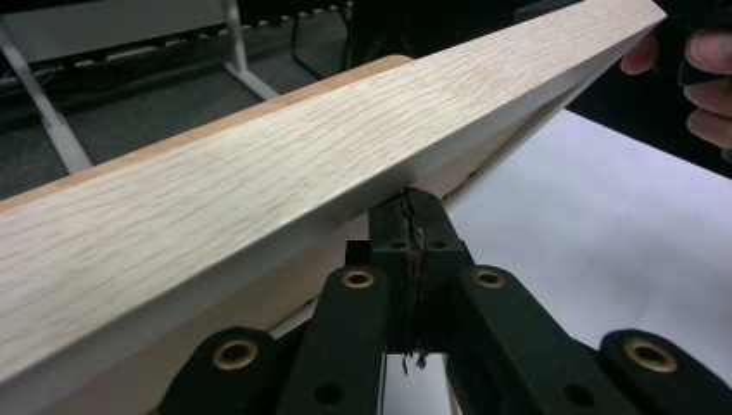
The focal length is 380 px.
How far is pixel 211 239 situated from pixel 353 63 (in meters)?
1.63

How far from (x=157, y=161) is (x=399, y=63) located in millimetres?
549

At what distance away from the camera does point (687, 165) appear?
39.0 cm

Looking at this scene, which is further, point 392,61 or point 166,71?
point 166,71

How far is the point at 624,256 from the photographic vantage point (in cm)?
29.8

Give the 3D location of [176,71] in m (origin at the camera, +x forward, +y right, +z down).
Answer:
(1.751, -0.889, -0.639)

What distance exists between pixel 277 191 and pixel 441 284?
0.04 m

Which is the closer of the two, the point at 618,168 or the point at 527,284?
the point at 527,284

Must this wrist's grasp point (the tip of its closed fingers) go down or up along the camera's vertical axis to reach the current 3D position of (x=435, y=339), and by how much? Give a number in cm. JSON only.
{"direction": "down", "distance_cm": 2.1}

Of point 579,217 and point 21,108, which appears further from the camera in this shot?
point 21,108

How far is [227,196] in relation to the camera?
0.06 meters

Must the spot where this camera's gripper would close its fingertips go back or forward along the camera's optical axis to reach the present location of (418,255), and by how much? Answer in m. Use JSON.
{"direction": "back", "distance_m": 0.036}

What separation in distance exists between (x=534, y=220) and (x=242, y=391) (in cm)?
31.6

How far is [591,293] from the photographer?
271mm

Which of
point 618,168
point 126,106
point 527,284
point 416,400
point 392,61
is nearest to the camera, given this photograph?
point 416,400

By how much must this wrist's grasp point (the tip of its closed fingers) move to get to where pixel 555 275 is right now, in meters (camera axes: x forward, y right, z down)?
(0.168, 0.133, 0.044)

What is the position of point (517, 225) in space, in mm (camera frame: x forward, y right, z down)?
(316, 127, 15)

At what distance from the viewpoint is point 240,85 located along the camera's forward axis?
1.70 m

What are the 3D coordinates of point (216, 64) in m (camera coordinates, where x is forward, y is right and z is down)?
(1.821, -0.729, -0.697)

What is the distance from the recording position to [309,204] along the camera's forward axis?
68 mm

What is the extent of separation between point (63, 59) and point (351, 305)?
2.11 meters

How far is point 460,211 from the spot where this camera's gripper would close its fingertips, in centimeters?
22.2

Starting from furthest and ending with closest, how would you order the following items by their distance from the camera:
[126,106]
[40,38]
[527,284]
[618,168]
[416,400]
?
[126,106] → [40,38] → [618,168] → [527,284] → [416,400]

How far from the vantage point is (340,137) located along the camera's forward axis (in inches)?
3.01

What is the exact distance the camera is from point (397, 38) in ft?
4.74

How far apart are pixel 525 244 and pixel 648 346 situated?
0.854ft

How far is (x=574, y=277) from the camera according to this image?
28.1 centimetres
